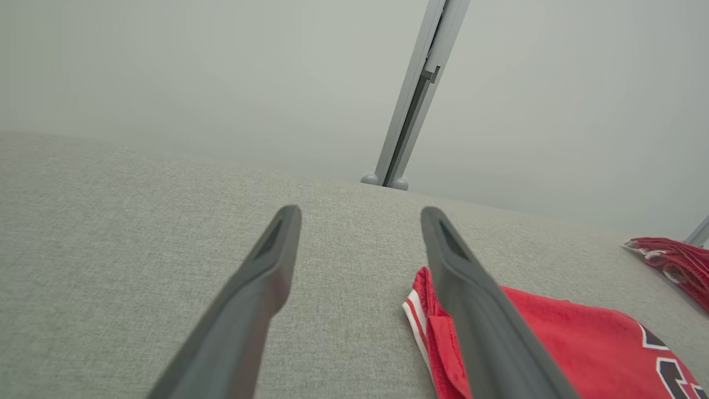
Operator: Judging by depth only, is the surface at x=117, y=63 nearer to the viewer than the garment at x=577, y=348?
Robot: No.
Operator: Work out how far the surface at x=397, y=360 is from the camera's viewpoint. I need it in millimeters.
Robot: 213 millimeters.
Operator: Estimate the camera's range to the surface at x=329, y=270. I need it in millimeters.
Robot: 269 millimeters.
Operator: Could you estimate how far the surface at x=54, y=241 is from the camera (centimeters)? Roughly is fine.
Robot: 24 centimeters.
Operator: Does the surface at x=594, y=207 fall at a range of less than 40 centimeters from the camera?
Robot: No.
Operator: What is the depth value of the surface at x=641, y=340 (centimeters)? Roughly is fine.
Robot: 22 centimeters.
